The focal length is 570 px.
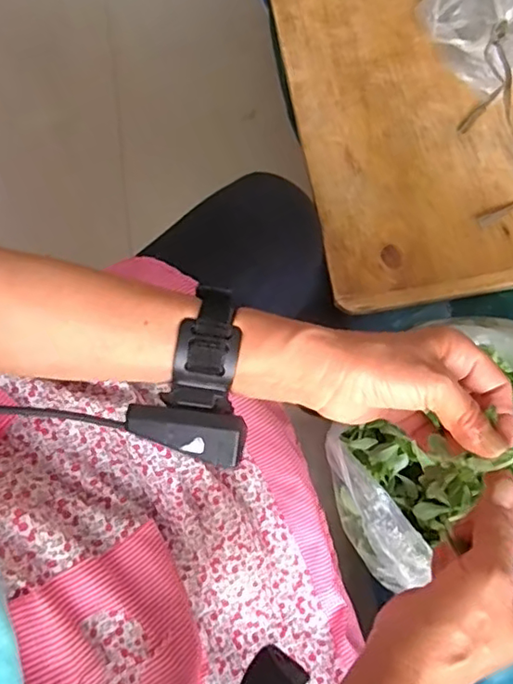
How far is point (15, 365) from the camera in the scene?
0.33 meters

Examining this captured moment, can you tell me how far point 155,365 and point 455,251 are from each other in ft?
1.13

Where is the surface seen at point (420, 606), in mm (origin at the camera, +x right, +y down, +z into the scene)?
(87, 137, 307)

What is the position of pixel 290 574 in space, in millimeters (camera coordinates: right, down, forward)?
(29, 184, 474)

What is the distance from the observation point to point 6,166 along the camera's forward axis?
1.62 meters

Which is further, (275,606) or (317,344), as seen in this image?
(275,606)

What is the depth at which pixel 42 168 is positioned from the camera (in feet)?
5.43

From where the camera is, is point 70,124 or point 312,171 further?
point 70,124

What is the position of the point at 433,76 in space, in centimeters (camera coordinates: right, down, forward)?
(18.9, -28.3, 58.3)

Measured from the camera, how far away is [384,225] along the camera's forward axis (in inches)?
21.99

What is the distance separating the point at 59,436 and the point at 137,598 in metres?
0.12

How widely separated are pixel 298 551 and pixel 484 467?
188mm

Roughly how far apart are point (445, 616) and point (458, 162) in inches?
17.11

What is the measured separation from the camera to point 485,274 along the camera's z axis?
0.54 metres

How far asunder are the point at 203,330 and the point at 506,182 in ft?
1.29

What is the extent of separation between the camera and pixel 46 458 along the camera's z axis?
16.08 inches

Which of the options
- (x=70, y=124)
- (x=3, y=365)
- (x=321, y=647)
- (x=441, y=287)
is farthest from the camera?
(x=70, y=124)

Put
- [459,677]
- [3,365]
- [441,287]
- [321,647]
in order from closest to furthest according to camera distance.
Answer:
[459,677] → [3,365] → [321,647] → [441,287]

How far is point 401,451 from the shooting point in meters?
0.48

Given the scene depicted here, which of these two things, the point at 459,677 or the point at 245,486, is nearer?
the point at 459,677

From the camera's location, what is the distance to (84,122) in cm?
160.8

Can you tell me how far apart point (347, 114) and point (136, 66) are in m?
1.17

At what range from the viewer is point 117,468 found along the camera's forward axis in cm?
42.9
